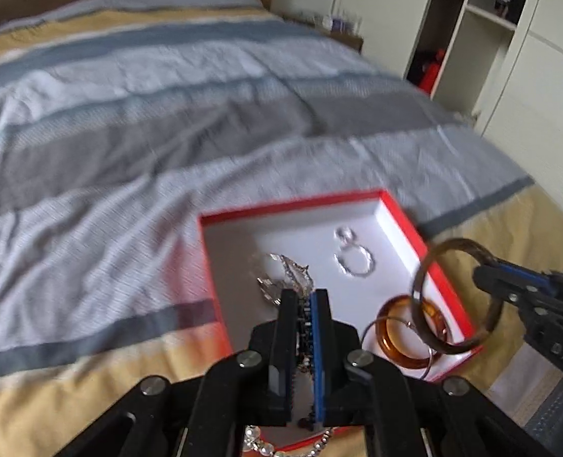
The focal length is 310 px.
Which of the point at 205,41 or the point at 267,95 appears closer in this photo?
the point at 267,95

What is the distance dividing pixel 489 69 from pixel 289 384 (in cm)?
199.9

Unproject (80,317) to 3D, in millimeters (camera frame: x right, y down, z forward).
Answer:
(-178, 79, 224)

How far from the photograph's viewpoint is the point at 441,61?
4.347ft

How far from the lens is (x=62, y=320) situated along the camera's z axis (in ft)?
0.713

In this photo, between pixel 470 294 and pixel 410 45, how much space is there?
4.932ft

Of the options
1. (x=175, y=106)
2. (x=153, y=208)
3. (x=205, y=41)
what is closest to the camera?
(x=153, y=208)

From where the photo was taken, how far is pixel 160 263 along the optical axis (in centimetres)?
27.6

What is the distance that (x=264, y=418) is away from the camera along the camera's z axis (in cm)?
6.9

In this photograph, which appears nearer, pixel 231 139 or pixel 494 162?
pixel 231 139

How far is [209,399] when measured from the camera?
2.53 inches

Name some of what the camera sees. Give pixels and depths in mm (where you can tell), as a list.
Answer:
- dark brown bangle (450, 295)
- red tray (326, 297)
- amber bangle (402, 327)
- striped bed (156, 102): 478 mm

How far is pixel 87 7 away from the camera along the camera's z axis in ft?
2.923

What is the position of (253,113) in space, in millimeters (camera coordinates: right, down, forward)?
(-48, -184, 476)

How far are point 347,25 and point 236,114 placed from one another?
1.606 metres

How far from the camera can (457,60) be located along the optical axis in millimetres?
1239

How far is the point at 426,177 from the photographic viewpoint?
42.2cm

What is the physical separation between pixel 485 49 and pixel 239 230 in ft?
5.778
